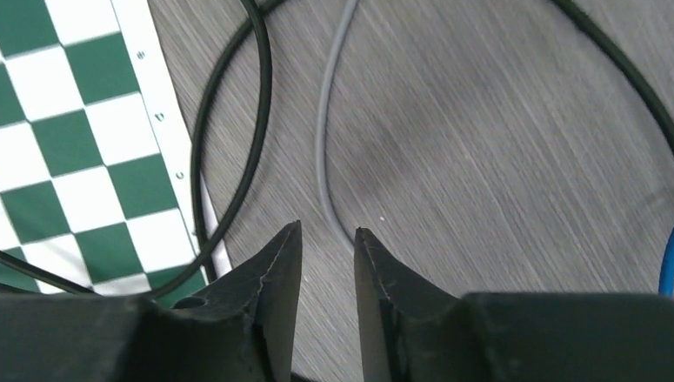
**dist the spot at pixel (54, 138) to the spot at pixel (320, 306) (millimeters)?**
200

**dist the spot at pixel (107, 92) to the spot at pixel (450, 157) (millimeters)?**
212

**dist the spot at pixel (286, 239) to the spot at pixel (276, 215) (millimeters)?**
122

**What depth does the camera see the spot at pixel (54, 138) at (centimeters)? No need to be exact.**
23

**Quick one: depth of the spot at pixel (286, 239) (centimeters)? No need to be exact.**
12

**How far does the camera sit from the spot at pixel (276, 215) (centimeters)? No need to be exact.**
24

